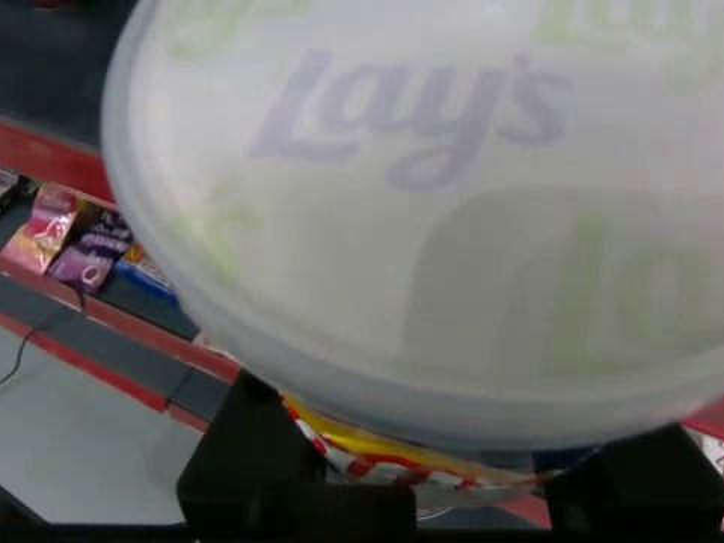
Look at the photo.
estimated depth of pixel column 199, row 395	1.147 m.
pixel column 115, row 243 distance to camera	0.871 m.
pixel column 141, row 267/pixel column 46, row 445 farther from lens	Pixel column 46, row 445.
